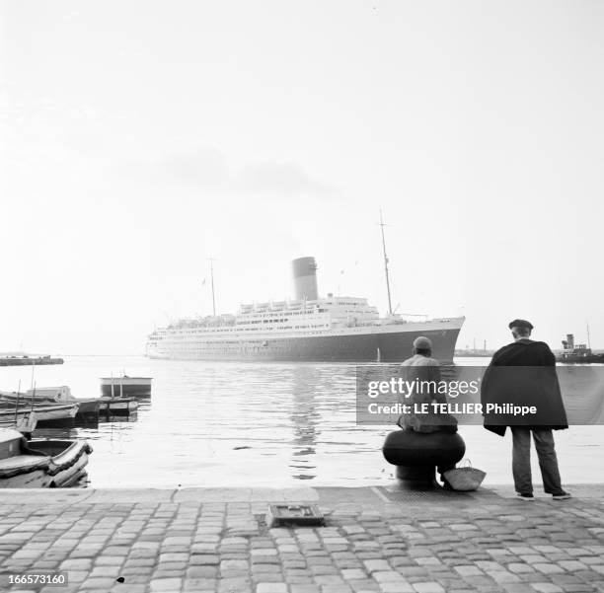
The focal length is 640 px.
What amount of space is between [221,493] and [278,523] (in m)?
1.23

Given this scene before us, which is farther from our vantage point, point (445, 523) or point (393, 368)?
point (393, 368)

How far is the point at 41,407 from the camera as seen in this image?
68.9 feet

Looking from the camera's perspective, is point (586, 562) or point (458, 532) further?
point (458, 532)

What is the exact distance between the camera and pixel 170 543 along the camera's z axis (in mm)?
4160

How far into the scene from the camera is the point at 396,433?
619 centimetres

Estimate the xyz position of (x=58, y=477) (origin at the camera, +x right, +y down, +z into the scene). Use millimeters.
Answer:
(-3362, 2496, 8859)

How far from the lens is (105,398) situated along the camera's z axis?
2403cm

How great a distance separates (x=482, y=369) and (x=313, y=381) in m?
26.5

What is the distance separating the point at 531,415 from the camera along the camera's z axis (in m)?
5.84

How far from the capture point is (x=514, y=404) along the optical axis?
5898 mm

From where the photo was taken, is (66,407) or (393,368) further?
(393,368)

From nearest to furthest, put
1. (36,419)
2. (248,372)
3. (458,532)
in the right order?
(458,532)
(36,419)
(248,372)

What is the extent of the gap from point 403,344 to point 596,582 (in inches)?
2741

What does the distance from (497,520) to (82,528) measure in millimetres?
3047

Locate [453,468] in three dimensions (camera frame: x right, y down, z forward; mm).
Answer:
(1457, 1651, 6164)

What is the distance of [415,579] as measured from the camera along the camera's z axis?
354 centimetres

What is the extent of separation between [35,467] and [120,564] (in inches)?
210

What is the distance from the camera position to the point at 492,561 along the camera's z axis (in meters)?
3.85

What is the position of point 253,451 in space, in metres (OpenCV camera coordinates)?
(-1.06, 3.36, 13.89)

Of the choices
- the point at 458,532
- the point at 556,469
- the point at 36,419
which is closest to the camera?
the point at 458,532

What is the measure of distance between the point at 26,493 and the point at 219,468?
6.36 metres

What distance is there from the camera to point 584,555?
3971 mm
